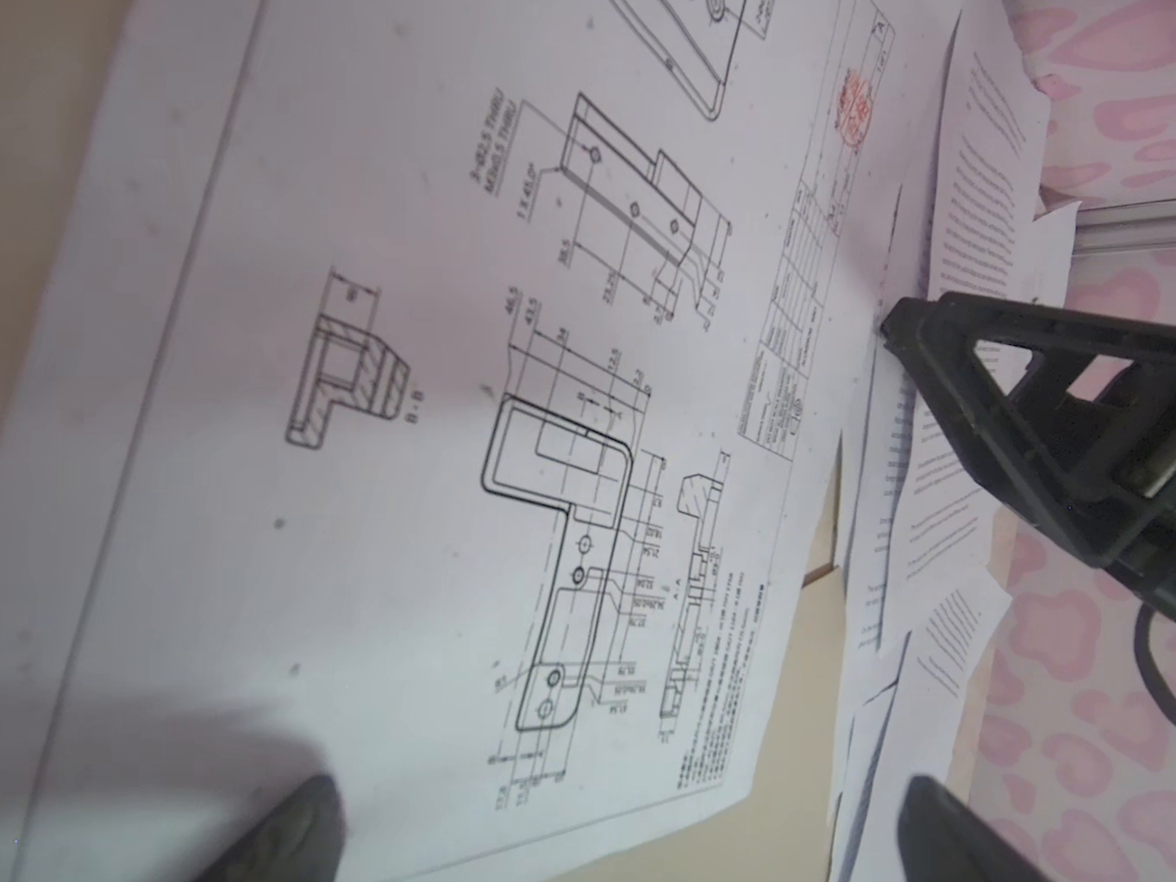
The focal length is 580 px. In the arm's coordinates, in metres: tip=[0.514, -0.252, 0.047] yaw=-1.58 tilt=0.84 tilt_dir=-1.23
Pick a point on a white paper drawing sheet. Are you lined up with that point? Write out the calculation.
White paper drawing sheet: at (390, 518)
Where the gripper would land if lowered vertically: (486, 720)
Offset right in the picture ≈ -0.015 m
Offset up in the picture ≈ 0.042 m
Picture right, in the arm's axes = (cos(yaw), sin(yaw)) = (cos(-1.58), sin(-1.58)) = (-0.009, -1.000)
Picture up, in the arm's axes = (-sin(yaw), cos(yaw)) = (1.000, -0.009)
Move = offset right × picture right + offset up × picture up = -0.015 × (-0.009, -1.000) + 0.042 × (1.000, -0.009) = (0.042, 0.015) m
Target = tip + move = (0.514, -0.252) + (0.042, 0.015) = (0.556, -0.237) m
Length of the move = √(0.042² + 0.015²) = 0.045 m
Lined up (within 0.02 m)? 0.045 ≥ 0.02, so no
